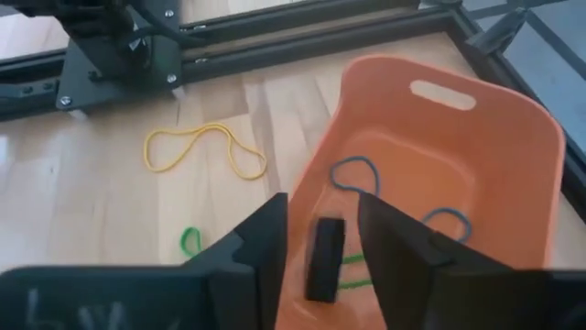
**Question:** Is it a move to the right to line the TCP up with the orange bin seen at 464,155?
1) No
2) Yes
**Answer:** 2)

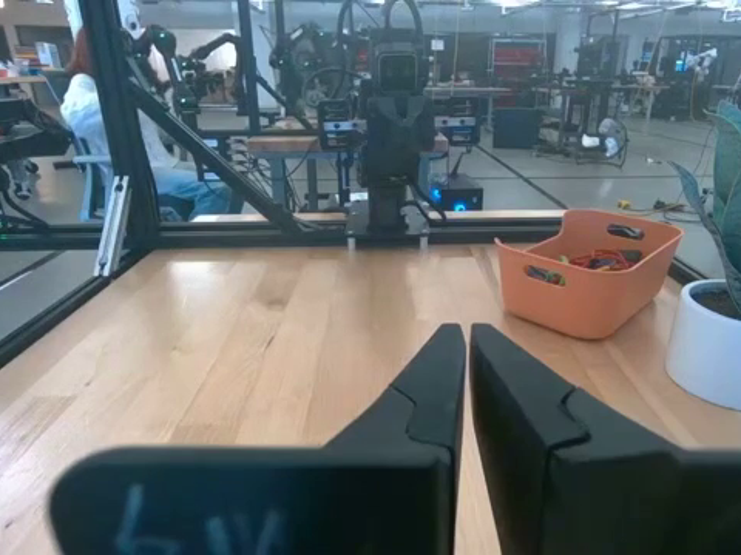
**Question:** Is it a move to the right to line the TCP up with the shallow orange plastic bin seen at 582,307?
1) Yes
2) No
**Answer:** 1)

